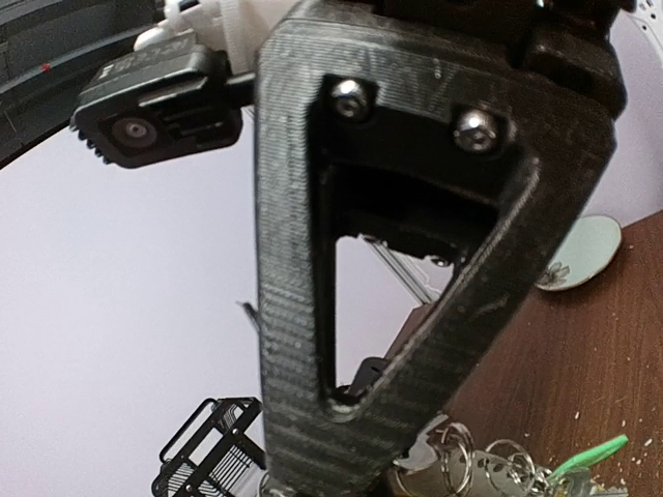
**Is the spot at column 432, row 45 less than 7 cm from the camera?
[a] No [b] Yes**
[b]

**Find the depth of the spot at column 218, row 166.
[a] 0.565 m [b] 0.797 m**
[b]

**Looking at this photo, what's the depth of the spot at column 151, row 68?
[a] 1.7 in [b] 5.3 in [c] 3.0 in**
[c]

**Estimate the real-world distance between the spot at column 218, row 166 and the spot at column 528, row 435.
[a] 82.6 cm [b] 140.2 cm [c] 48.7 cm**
[a]

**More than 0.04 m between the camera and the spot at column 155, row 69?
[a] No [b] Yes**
[b]

